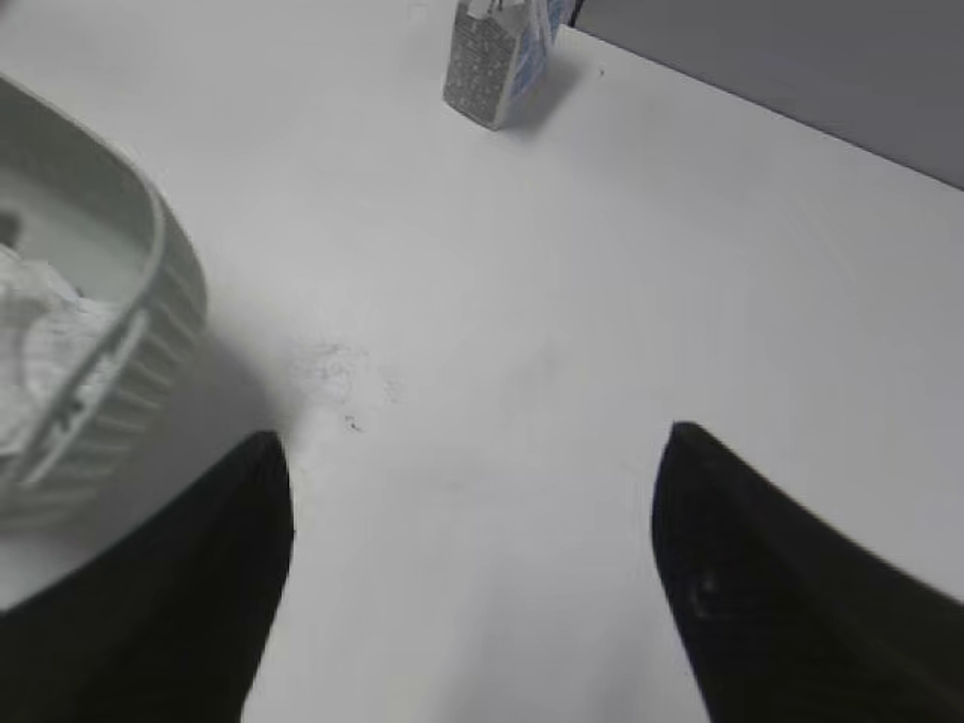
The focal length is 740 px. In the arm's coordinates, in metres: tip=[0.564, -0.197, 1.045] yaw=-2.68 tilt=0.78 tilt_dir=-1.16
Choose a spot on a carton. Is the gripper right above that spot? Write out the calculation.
Carton: at (497, 62)
Going straight down, the gripper lands at: (444, 565)
Error right in the picture ≈ 0.026 m
Error up in the picture ≈ 0.252 m
Picture right, in the arm's axes = (cos(yaw), sin(yaw)) = (cos(-2.68), sin(-2.68)) = (-0.895, -0.445)
Picture up, in the arm's axes = (-sin(yaw), cos(yaw)) = (0.445, -0.895)
Move = error right × picture right + error up × picture up = 0.026 × (-0.895, -0.445) + 0.252 × (0.445, -0.895) = (0.089, -0.237) m
New position = tip + move = (0.564, -0.197) + (0.089, -0.237) = (0.653, -0.434) m
Distance to move = √(0.089² + (-0.237)²) = 0.253 m
Lined up (within 0.02 m)? 0.253 ≥ 0.02, so no
